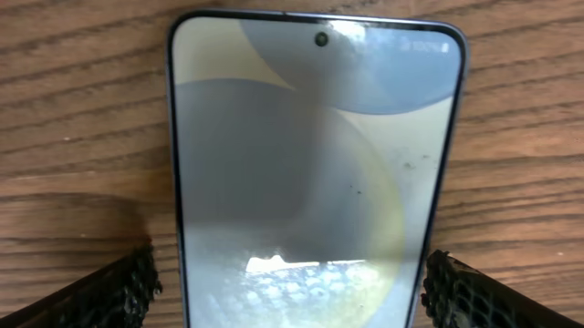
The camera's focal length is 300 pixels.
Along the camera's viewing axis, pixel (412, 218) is 8.7 centimetres out.
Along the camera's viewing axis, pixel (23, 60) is 7.6 centimetres out.
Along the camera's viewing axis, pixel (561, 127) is 9.0 centimetres out.
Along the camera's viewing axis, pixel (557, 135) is 9.1 centimetres out.
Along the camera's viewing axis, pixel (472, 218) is 9.9 centimetres out.
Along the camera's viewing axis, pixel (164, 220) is 9.2 centimetres out.
